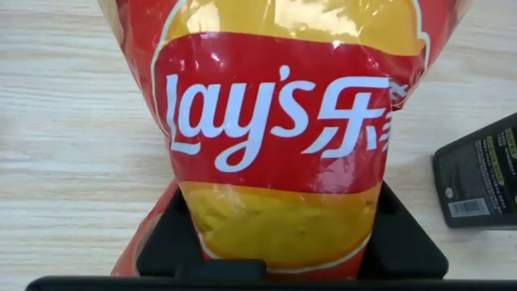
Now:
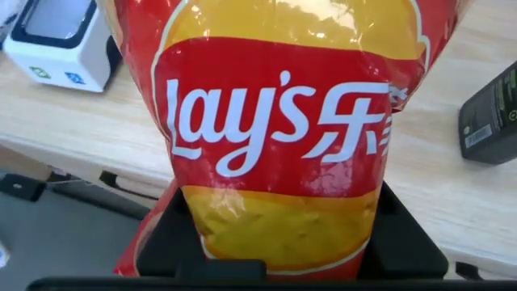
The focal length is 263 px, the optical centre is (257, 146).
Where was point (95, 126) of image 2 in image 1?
out of view
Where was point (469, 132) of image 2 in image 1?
[454, 198]
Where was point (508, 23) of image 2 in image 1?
[462, 31]
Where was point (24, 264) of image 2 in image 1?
out of view
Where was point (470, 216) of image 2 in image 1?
out of view
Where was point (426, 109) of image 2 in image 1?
[394, 163]
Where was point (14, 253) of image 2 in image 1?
out of view
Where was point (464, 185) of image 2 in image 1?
[456, 264]
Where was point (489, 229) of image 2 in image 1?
out of view
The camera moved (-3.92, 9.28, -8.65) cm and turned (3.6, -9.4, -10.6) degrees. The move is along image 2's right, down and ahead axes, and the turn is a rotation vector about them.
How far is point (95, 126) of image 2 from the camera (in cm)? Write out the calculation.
Same point in image 1: out of view, so can't triangulate
Depth by eye: about 30.1 cm
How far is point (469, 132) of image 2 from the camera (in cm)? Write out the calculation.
Same point in image 1: (454, 198)
Lens distortion: small
Without the rotation = (454, 198) rotated by (-3.6, 9.4, 10.6) degrees = (519, 271)
Disparity in y = 271 - 132 = 139 px
Pixels from centre = 271 - 146 = 125 px
Depth = (focal length * move down - pixels from centre * move ahead) / disparity = (263 * 9.28 - 125 * (-8.65)) / 139 = (2440.64 - (-1081.25)) / 139 = 3521.89 / 139 = 25.3 cm
